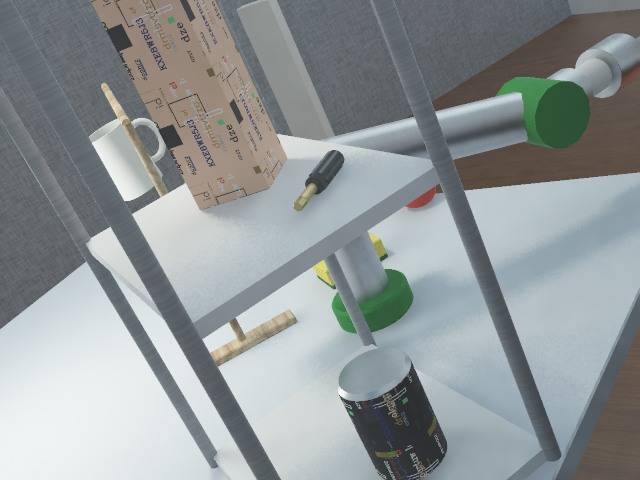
Of the mug at (x=126, y=157) and the screwdriver at (x=320, y=177), nearest the camera position is the screwdriver.
The camera depth at pixel (x=622, y=57) is 105.4 centimetres.
Between pixel (x=151, y=314) and pixel (x=486, y=443), the lens is nearest to pixel (x=486, y=443).
The distance from the camera to the can at (x=392, y=414) comes out to 72.0 centimetres.
The z-distance from the camera to pixel (x=361, y=243) is 102.0 centimetres.
Between the screwdriver at (x=320, y=177) and the can at (x=392, y=414), the distance is 22.5 centimetres.
The distance between the lens and pixel (x=105, y=154) is 115.6 centimetres.
